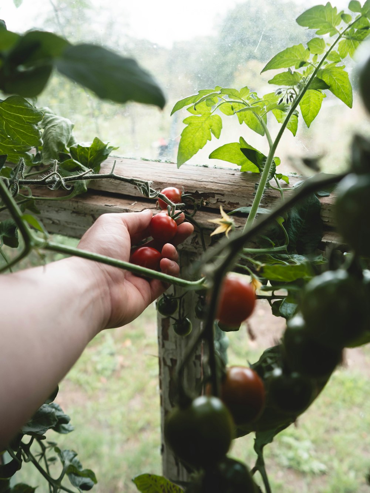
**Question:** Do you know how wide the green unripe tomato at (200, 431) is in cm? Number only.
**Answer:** 3.3

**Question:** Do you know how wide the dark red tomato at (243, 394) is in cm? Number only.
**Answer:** 2.9

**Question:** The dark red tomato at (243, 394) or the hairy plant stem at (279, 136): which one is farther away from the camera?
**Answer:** hairy plant stem

